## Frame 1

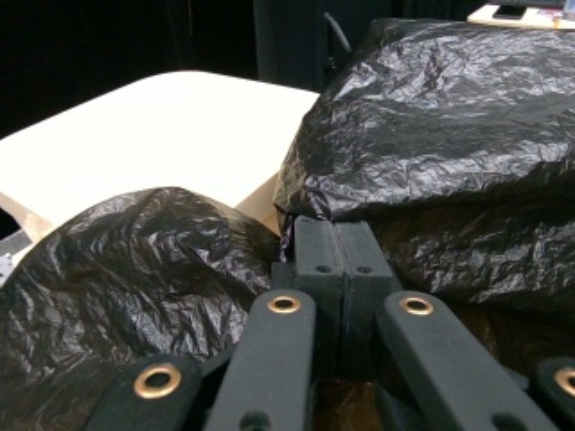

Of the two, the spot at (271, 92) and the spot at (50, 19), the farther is the spot at (50, 19).
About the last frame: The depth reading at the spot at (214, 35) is 1.430 m.
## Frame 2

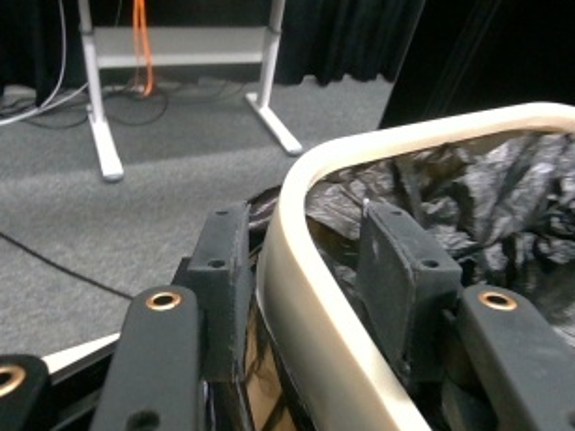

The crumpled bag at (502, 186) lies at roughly 0.172 m from the camera.
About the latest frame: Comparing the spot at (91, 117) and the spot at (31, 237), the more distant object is the spot at (91, 117).
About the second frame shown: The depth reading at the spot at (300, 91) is 2.200 m.
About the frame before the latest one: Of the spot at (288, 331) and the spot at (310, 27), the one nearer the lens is the spot at (288, 331).
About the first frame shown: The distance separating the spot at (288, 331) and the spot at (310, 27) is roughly 1.480 m.
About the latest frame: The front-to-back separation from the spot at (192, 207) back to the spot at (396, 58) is 1.016 m.
